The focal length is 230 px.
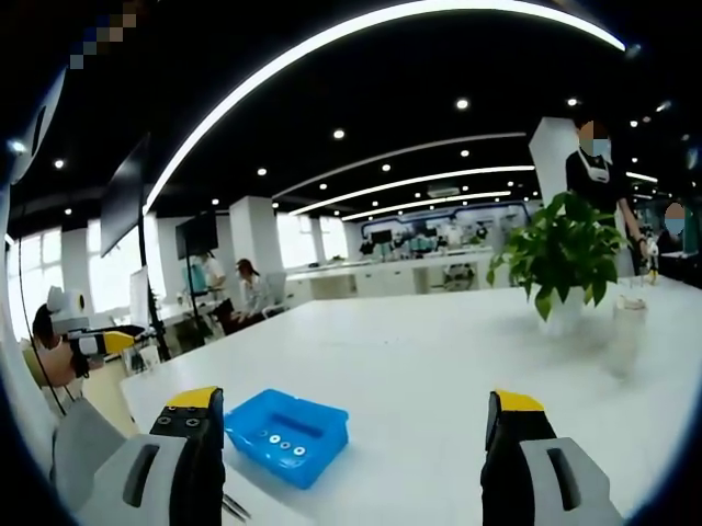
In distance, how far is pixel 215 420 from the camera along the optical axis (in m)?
0.072

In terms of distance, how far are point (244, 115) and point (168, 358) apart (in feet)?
8.351

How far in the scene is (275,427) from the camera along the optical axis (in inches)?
12.11

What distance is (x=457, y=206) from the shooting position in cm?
475.3

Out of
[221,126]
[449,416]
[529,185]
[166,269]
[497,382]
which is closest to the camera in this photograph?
[449,416]

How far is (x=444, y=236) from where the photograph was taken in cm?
494.0

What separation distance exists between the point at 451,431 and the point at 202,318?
239.8 cm

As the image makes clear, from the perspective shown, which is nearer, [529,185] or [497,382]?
[497,382]

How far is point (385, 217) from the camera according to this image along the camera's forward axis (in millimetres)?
5201

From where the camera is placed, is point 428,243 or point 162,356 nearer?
point 162,356

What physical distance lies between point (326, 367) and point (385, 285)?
2383 millimetres

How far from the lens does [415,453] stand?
23.1 centimetres

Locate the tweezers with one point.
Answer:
(233,507)

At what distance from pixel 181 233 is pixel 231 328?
111.2cm

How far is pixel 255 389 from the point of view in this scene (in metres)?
0.440

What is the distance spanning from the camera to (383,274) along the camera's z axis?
2.857 m

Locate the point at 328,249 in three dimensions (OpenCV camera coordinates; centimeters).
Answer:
(-58.8, -74.8, 524.9)

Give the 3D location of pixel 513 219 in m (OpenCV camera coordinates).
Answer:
(3.548, -1.386, 4.124)
